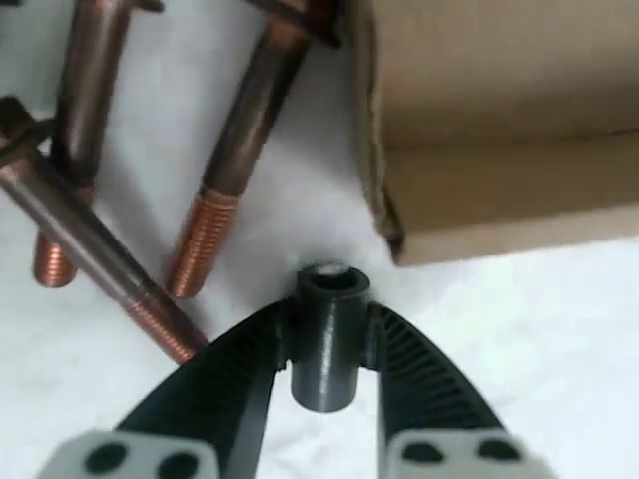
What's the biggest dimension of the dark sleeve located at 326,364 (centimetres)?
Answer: 3.9
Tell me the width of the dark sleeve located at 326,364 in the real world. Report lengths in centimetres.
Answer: 1.8
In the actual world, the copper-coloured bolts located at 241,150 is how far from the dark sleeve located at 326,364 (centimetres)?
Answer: 5.7
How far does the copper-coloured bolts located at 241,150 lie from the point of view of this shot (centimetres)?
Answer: 9.9
